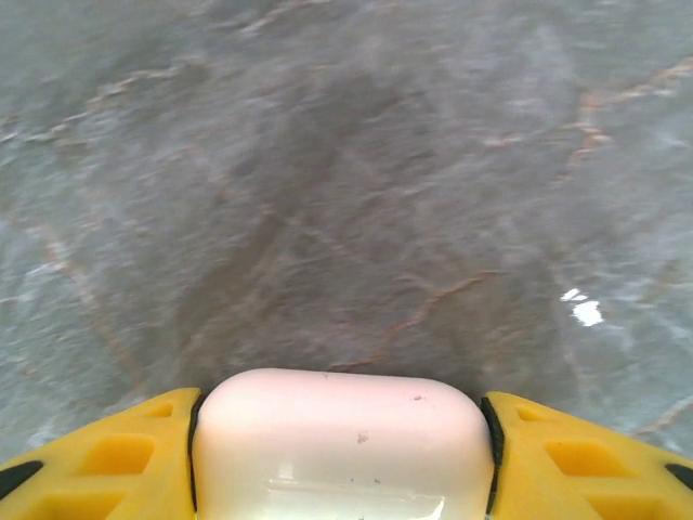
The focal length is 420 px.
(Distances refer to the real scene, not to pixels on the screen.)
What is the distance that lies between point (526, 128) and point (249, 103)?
0.171ft

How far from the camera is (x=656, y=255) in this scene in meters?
0.086

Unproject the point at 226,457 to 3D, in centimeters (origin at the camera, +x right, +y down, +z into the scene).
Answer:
(-2.2, 3.6, 7.4)

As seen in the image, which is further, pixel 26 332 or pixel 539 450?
pixel 26 332

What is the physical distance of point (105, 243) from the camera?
8.7cm

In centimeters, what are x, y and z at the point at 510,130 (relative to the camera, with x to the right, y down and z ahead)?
(3.0, -2.4, 7.9)

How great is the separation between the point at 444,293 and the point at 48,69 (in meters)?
0.087

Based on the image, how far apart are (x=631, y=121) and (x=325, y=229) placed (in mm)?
61

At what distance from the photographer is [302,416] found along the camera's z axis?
0.249 ft

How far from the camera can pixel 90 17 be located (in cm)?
7.5

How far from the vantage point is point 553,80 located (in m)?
0.077

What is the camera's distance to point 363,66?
0.077 metres

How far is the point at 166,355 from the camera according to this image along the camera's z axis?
0.307 ft

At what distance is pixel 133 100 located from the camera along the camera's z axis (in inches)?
3.10

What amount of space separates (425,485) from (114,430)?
55 mm

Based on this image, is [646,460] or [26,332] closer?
[646,460]

